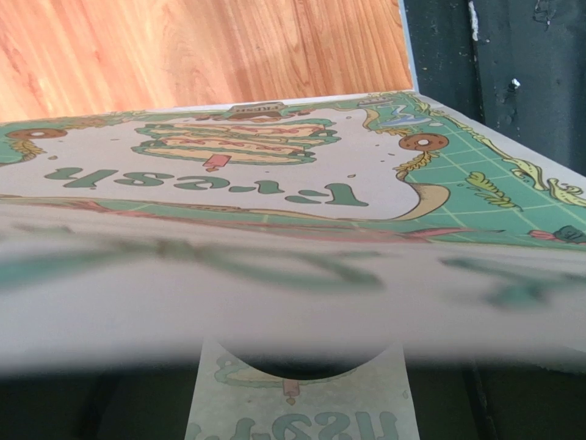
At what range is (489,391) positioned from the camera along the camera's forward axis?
7.0cm

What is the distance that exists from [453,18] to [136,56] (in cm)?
25.2

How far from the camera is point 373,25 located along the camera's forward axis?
253 mm

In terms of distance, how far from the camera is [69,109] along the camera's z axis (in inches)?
15.72

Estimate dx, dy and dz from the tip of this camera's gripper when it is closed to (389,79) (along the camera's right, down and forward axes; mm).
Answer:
(60, -114, 115)

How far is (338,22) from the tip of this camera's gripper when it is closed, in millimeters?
190

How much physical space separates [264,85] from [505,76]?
16.6 centimetres

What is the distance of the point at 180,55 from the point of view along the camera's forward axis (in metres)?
0.321

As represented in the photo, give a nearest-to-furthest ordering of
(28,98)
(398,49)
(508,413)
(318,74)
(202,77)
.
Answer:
(508,413) < (398,49) < (318,74) < (202,77) < (28,98)

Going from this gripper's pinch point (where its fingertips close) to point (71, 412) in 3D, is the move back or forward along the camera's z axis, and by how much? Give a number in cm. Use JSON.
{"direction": "back", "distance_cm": 9.0}

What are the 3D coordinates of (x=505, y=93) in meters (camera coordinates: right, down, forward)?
(0.131, -0.078, 0.237)

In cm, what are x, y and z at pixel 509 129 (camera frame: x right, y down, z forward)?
(13.8, -5.7, 24.6)

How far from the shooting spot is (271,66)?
11.58 inches

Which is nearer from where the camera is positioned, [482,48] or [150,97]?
[482,48]

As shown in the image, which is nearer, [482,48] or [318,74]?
[482,48]

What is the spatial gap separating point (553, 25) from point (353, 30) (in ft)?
0.380

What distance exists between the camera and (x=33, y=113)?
423mm

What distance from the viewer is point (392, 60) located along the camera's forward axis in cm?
25.8

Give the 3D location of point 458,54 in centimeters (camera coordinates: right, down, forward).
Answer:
(10.3, -10.3, 24.2)

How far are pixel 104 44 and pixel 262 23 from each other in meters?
0.155

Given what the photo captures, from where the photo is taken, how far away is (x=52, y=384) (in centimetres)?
5.4

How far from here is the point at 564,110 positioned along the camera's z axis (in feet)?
0.745

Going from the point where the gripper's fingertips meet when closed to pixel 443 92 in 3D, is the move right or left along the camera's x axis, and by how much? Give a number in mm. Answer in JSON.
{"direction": "right", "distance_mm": 94}

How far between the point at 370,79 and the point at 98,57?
24.6 cm

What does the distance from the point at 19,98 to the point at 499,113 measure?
0.457 metres

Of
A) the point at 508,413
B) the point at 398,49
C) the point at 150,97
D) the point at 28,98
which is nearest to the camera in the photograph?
the point at 508,413

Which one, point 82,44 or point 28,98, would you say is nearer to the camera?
point 82,44
